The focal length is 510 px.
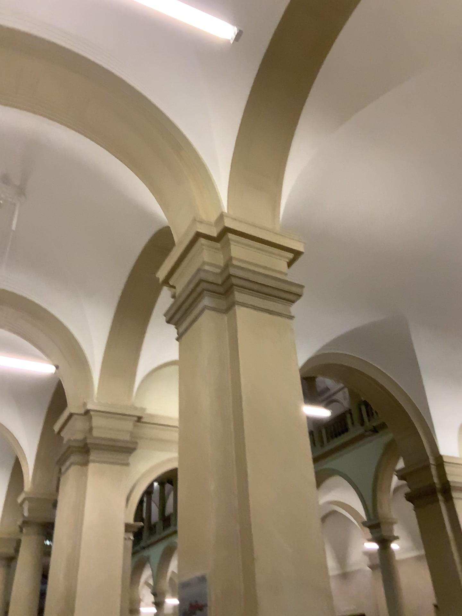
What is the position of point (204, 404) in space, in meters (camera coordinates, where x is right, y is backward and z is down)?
(-0.19, -3.59, 0.68)

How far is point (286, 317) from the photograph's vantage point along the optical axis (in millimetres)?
4160

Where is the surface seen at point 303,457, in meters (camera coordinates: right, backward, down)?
(0.48, -3.46, 1.01)

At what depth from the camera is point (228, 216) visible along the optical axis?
4.64m

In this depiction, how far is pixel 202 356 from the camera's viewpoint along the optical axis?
3.84 metres

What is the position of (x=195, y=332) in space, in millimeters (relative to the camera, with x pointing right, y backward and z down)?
(-291, -4043, 201)

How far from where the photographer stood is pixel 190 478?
11.2ft

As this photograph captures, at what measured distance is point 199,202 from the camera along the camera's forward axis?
4793mm

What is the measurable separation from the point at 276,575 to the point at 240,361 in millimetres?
1395

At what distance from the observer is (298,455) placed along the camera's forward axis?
3.46 metres

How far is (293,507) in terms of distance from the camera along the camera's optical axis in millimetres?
3268

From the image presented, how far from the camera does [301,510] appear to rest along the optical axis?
327 cm

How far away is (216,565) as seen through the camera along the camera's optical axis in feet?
10.0

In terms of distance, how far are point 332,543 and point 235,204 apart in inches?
113
